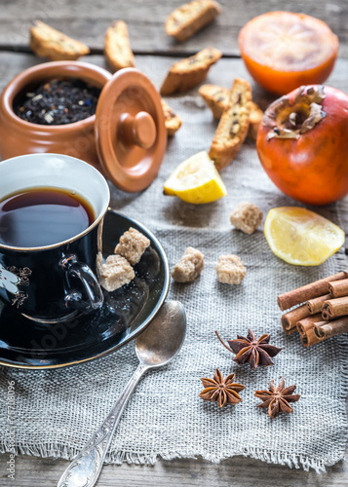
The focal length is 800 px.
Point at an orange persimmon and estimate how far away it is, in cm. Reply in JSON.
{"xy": [288, 51], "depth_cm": 62.1}
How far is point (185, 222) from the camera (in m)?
0.559
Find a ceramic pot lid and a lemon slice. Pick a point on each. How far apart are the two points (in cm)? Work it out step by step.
Ceramic pot lid: pixel (130, 131), depth: about 54.7 cm
Lemon slice: pixel (301, 236), depth: about 52.9 cm
Gap across the image: about 13.5 cm
Depth gap = 54.7 - 52.9 = 1.8 cm
Straight-line distance = sqrt(gap across the image^2 + depth gap^2) = sqrt(13.5^2 + 1.8^2) = 13.6 cm
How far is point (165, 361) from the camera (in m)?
0.464
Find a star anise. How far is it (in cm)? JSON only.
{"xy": [251, 350], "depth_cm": 46.6}
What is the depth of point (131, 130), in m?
0.546
